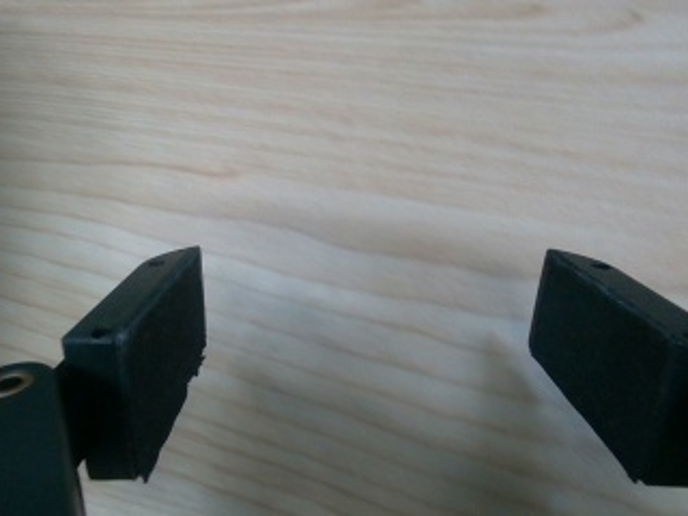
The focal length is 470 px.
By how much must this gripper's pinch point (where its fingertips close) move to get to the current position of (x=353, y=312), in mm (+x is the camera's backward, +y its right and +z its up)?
(-7, -1, -8)

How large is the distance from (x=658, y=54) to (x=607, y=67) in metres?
0.018

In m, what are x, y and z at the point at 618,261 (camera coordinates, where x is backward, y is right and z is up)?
(-0.124, 0.071, -0.001)

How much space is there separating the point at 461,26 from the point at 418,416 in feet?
0.454

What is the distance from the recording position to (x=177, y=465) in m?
0.103

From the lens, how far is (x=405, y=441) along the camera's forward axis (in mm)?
104

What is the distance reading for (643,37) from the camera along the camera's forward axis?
0.537 feet

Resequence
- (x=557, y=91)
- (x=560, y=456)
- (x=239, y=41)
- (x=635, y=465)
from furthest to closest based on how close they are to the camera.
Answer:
(x=239, y=41), (x=557, y=91), (x=560, y=456), (x=635, y=465)

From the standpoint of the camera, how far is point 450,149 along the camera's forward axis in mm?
144

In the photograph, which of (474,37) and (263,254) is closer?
(263,254)

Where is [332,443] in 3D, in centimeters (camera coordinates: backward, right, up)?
(-10.5, -0.3, -4.2)

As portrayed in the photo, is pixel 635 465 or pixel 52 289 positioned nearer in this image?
pixel 635 465

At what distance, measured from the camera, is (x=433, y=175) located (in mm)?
139

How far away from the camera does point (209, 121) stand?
0.507ft

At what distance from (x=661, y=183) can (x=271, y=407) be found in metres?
0.123

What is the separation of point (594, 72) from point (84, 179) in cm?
16.9

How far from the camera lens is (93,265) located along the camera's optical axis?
129 millimetres

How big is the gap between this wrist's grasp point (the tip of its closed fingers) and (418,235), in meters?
0.027

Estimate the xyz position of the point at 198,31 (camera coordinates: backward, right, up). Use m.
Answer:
(-0.178, -0.057, 0.088)

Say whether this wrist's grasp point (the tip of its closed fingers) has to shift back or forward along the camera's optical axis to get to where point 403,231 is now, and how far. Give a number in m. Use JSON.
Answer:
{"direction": "forward", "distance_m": 0.018}

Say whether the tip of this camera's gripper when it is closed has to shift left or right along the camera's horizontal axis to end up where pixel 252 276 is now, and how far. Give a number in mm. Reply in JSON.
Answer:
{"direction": "left", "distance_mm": 28}

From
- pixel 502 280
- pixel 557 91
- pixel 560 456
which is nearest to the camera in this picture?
pixel 560 456

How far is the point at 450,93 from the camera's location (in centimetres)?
15.5

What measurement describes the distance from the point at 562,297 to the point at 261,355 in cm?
6.8

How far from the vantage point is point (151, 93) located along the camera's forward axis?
16.2 cm

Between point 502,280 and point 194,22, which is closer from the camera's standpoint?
point 502,280

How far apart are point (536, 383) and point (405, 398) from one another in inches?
1.20
